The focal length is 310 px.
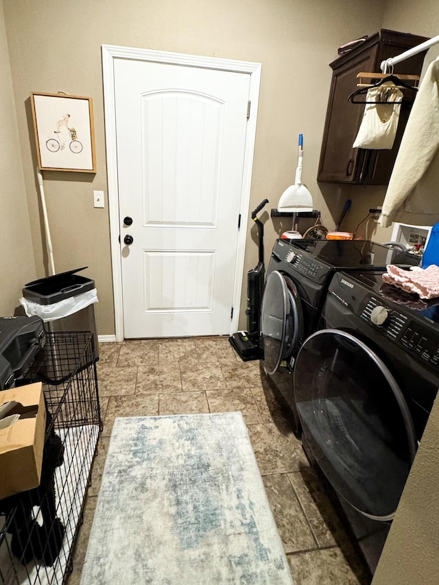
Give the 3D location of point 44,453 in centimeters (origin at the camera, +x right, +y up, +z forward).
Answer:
(-55, -51, 98)

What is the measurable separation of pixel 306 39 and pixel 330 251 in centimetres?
162

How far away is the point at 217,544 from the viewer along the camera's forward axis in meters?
1.19

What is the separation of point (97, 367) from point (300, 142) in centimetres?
221

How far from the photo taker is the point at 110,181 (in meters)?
2.22

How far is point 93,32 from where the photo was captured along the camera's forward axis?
6.37ft

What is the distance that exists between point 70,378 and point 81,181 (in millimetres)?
1538

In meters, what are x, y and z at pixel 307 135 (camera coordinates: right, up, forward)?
(0.67, 1.20, 2.36)

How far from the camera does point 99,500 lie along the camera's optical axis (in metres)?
1.33

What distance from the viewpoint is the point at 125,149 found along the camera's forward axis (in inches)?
86.0

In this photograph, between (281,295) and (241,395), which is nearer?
(281,295)

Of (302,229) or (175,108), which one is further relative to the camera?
(302,229)

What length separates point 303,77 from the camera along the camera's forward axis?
7.30 feet

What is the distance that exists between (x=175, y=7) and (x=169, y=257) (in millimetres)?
1628

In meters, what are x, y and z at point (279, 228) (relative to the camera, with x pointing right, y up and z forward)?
(0.50, 0.53, 2.56)

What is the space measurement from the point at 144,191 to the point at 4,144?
870 millimetres

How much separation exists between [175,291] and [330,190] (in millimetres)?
1518

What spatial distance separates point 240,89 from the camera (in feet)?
7.22

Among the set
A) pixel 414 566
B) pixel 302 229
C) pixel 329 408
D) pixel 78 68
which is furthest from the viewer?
pixel 302 229

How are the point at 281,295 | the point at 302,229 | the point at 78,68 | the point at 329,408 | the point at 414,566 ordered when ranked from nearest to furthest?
the point at 414,566
the point at 329,408
the point at 281,295
the point at 78,68
the point at 302,229

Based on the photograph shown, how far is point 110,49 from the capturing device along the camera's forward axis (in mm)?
1971

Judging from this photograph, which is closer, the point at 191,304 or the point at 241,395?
the point at 241,395

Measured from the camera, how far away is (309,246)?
1.75 metres
